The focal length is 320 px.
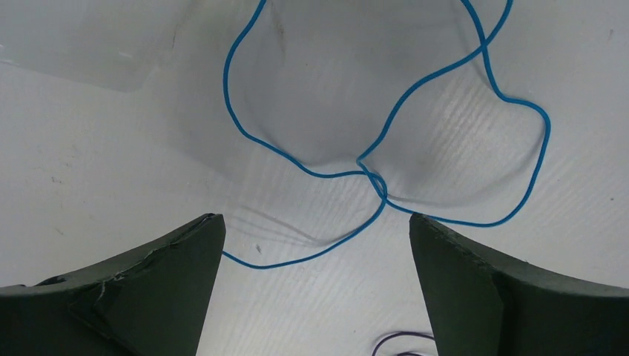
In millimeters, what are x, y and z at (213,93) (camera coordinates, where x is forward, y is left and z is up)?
(154, 48, 44)

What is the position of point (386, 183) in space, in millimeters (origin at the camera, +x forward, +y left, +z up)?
(167, -38, 1)

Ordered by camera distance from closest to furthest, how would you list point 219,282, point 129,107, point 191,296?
point 191,296, point 129,107, point 219,282

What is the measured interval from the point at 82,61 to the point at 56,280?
122 mm

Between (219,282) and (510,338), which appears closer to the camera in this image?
(510,338)

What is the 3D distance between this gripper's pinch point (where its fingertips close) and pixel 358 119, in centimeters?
5.5

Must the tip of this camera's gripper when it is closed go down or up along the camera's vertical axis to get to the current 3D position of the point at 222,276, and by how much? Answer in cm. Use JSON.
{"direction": "down", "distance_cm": 4.2}

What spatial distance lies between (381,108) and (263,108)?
5.7 centimetres

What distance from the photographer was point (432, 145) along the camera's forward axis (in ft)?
0.511

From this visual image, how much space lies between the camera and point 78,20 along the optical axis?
0.142 meters

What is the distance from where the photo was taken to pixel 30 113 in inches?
6.72

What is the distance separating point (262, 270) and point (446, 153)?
0.428 ft

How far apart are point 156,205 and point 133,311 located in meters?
0.124

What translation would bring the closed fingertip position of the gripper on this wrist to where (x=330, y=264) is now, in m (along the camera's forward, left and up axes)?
(0.048, -0.012, -0.030)

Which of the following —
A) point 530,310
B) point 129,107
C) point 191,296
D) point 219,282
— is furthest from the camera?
point 219,282

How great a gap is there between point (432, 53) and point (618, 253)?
153 millimetres

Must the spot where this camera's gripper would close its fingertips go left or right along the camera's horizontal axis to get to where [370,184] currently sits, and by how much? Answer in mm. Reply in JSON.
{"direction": "right", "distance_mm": 31}

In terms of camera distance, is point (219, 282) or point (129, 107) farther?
point (219, 282)

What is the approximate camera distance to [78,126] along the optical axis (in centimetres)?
17.1

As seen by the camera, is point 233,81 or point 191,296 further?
point 233,81

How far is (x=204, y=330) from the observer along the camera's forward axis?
0.243 meters

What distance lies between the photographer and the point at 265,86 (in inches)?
5.94

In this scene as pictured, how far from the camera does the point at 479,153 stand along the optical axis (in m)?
0.155

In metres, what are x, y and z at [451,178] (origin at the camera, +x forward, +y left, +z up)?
(0.162, -0.070, 0.004)

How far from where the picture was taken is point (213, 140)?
0.546 ft

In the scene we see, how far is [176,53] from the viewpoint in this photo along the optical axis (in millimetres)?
148

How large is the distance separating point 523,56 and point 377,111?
0.065 meters
